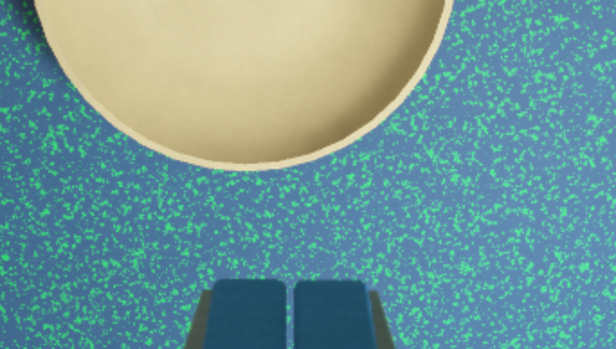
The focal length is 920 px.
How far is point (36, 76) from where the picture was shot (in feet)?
1.281

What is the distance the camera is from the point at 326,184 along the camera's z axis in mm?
413

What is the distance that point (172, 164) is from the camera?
0.407 m

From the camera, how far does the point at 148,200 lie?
0.412m

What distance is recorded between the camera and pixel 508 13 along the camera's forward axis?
39.0 cm

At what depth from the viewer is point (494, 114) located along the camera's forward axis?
1.330 feet

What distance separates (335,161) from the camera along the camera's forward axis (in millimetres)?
410
